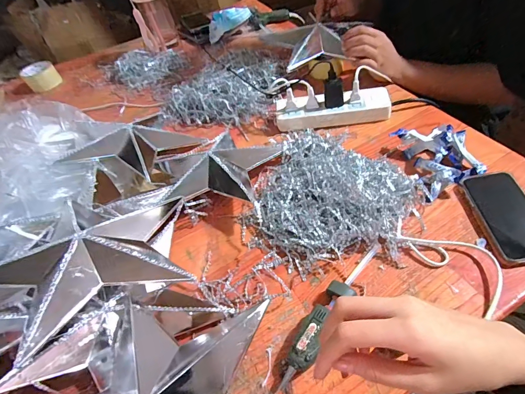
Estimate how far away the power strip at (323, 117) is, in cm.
64.6
